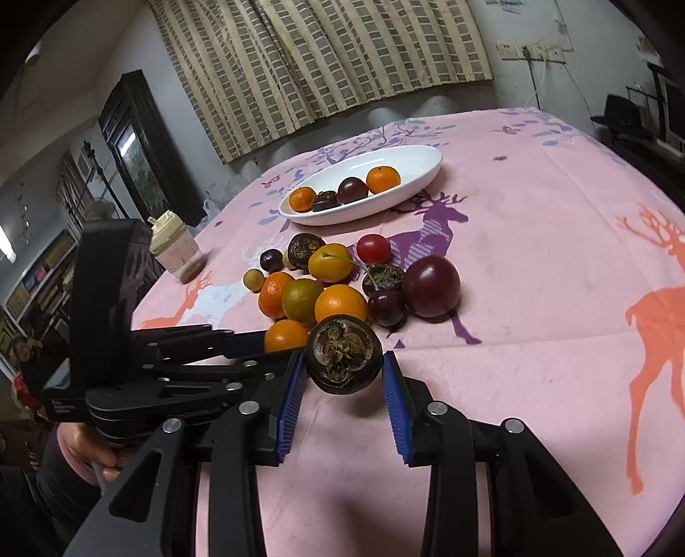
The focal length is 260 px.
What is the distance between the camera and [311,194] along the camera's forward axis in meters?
0.38

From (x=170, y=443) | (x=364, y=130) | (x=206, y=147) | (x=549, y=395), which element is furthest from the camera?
(x=206, y=147)

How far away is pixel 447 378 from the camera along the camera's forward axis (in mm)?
138

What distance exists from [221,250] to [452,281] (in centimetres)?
42.0

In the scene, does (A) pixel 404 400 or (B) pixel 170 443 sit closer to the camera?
(B) pixel 170 443

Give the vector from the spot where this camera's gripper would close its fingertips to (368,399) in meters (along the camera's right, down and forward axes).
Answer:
(0.013, 0.028, 0.020)

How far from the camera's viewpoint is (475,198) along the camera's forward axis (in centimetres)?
26.2

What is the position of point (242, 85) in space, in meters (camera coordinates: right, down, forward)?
(-0.513, -1.044, 0.958)

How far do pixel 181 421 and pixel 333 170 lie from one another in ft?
1.60

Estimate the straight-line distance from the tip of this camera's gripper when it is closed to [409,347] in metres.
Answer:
0.06

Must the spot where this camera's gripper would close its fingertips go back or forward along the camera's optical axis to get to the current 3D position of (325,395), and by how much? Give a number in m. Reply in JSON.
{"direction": "forward", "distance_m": 0.032}

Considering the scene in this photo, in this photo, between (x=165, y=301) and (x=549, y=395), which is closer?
(x=549, y=395)

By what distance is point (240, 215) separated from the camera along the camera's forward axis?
0.56 meters

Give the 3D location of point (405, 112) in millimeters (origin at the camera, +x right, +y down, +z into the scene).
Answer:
(271, -801, 954)

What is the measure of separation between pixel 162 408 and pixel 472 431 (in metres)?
0.12

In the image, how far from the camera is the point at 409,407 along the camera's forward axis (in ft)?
0.25

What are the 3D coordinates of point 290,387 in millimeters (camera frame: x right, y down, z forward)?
(-19, 34, 89)

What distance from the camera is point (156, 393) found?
3.56 inches

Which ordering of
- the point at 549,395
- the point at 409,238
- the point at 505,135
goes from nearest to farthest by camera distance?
the point at 549,395
the point at 409,238
the point at 505,135

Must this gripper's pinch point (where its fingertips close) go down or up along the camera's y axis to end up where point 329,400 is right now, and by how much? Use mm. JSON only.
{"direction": "down", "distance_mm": 33}

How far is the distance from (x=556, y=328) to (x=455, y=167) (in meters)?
0.31

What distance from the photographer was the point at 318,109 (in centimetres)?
95.5

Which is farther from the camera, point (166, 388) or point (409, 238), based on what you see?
point (409, 238)

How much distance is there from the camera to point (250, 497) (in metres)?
0.04

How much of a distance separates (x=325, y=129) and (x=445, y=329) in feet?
4.10

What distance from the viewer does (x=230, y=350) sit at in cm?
18.2

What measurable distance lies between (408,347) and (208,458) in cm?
13.8
